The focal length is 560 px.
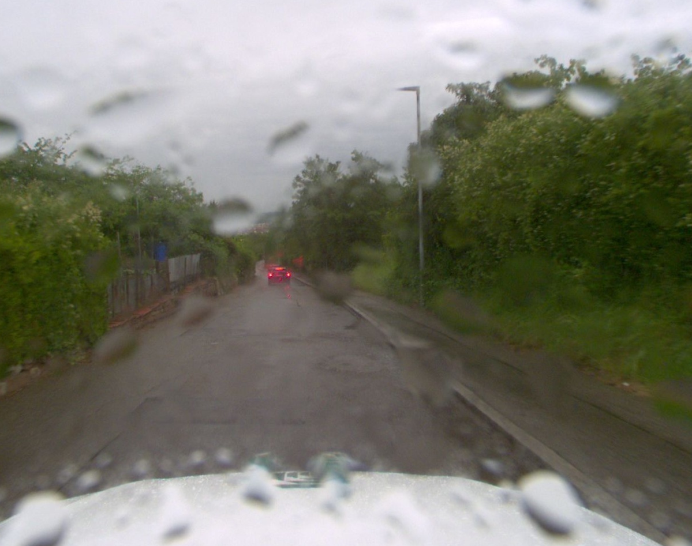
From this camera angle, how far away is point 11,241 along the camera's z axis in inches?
265

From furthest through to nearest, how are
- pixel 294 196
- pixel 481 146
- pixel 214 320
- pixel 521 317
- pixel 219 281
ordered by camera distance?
pixel 294 196, pixel 219 281, pixel 214 320, pixel 481 146, pixel 521 317

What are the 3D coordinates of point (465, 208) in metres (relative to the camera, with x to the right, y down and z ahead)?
(2.39, -1.33, 11.91)

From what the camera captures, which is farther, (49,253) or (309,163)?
(309,163)

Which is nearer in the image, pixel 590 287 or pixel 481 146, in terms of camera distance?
pixel 590 287

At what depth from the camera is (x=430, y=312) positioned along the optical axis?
1459 centimetres

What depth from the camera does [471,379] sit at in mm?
6813

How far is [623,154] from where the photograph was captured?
732 centimetres

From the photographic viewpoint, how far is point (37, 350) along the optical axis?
7479 millimetres

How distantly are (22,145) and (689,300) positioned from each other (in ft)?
111

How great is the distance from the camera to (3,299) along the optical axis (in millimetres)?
6490

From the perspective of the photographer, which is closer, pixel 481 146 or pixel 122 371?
pixel 122 371

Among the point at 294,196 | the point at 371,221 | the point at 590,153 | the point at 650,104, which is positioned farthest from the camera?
the point at 294,196

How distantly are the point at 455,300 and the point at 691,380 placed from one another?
308 inches

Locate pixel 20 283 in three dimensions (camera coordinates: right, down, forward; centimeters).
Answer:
(-419, 14, 678)

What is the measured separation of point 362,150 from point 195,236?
42.4ft

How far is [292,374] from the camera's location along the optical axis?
7687mm

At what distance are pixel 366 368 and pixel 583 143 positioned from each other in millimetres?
4261

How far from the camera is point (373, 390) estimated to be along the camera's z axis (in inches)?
269

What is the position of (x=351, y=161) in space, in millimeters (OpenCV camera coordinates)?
(139, -7112, 35984)

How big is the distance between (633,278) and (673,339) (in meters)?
1.95

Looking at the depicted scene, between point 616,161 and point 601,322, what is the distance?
204 cm

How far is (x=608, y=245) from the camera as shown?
8.08 meters
